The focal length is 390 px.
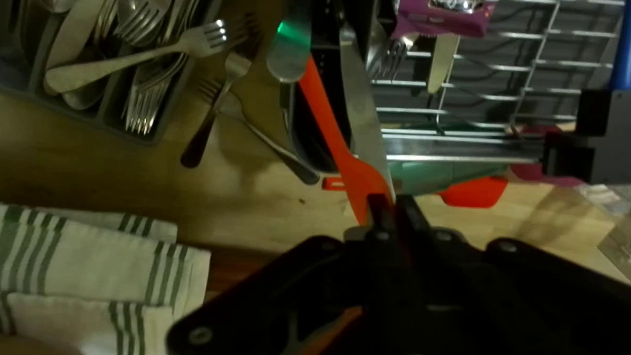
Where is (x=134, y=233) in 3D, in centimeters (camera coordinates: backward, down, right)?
(-38.5, 5.6, -18.0)

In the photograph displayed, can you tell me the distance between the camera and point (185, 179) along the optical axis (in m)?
0.500

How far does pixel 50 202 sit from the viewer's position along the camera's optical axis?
49.8 cm

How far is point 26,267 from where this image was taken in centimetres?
35.1

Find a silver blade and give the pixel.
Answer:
[365, 114]

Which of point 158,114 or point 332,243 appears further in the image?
point 158,114

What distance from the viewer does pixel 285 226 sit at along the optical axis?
1.832 feet

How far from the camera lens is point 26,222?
352mm

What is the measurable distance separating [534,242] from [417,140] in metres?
0.363

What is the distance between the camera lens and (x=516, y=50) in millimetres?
418

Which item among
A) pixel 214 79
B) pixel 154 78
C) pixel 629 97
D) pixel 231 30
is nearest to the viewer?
pixel 629 97

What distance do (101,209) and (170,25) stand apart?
0.908 ft

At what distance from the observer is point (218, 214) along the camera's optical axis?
535 mm

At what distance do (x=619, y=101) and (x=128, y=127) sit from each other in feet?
1.472

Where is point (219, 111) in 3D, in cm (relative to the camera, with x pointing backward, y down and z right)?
(-44.9, -7.7, -11.1)

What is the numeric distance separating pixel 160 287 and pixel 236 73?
0.770 feet

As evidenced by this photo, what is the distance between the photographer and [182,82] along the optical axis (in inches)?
15.15

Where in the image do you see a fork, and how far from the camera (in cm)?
[393, 58], 36.7 cm

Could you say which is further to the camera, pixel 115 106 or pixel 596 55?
pixel 596 55
